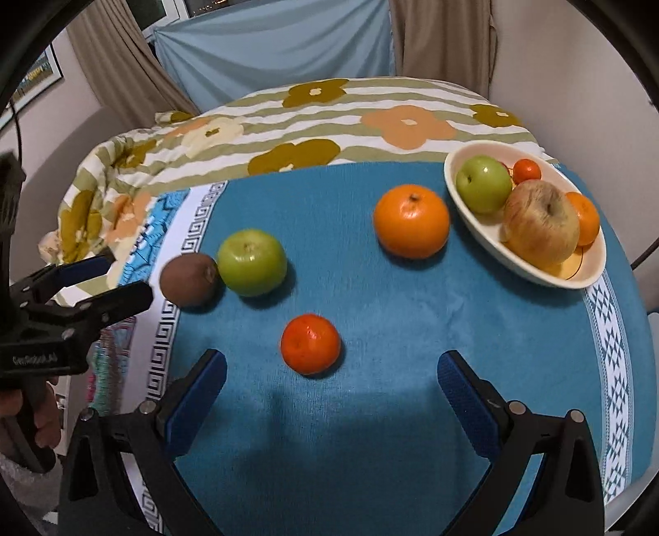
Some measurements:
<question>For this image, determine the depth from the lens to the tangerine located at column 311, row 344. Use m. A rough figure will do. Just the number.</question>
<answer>0.15</answer>
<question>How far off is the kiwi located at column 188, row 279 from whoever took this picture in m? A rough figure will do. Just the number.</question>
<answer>0.18</answer>
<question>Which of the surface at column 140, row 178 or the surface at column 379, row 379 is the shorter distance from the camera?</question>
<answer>surface at column 379, row 379</answer>
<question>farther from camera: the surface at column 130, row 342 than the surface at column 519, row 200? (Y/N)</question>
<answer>Y</answer>
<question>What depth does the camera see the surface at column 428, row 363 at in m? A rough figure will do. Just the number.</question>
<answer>0.16</answer>
